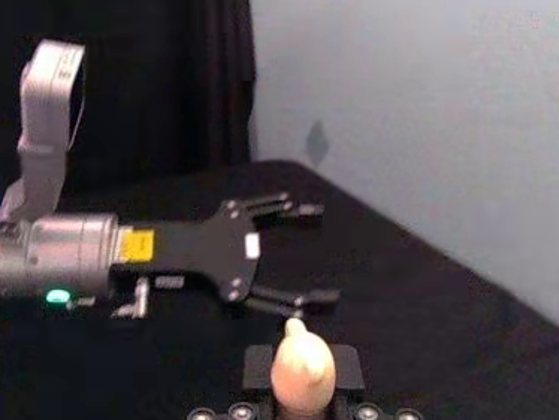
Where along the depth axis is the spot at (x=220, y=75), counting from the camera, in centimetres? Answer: 97.6 centimetres
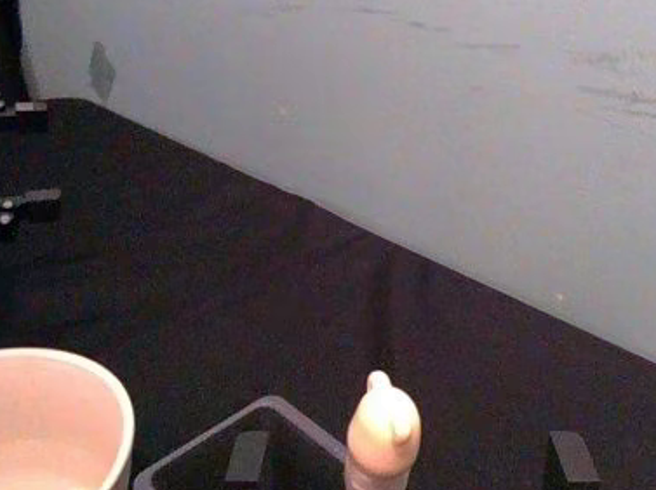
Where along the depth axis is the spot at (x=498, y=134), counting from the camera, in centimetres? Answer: 45.3 centimetres
